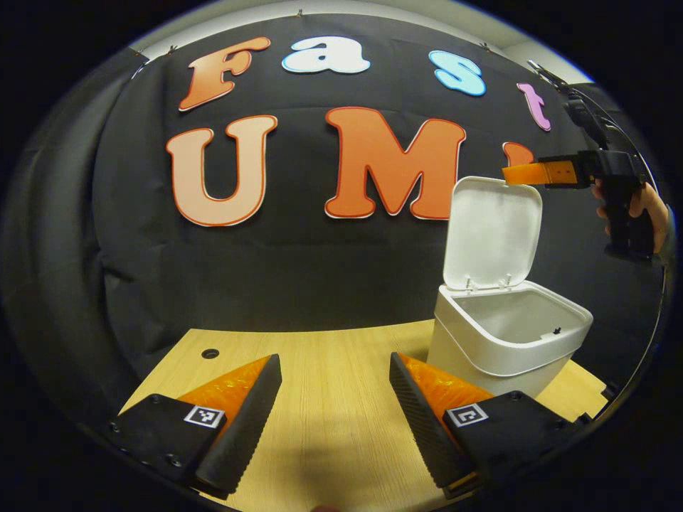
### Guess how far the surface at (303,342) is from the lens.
61.0 centimeters

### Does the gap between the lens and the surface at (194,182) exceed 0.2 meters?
yes

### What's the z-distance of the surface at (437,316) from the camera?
34.1 centimeters

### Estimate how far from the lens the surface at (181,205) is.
45.3 centimeters

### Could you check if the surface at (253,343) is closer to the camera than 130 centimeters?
yes

